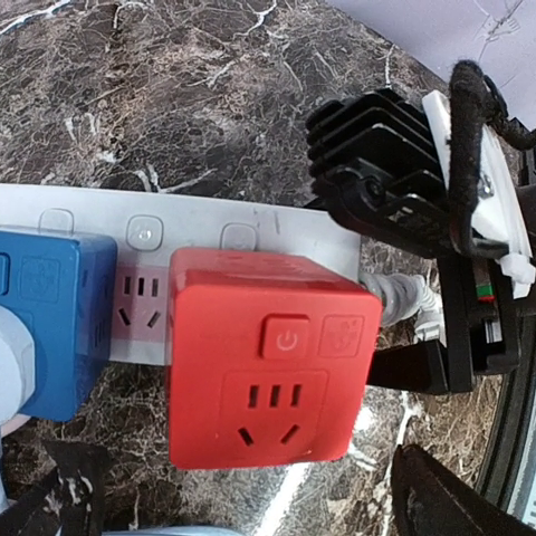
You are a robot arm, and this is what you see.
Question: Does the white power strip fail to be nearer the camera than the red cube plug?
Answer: Yes.

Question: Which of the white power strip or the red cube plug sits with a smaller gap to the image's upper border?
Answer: The white power strip.

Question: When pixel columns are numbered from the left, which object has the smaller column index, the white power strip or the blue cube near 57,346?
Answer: The blue cube.

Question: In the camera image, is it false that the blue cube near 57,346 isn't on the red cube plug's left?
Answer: Yes.

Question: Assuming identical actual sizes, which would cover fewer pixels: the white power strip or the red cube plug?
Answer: The white power strip.

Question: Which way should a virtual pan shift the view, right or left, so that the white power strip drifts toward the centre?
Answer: Left.

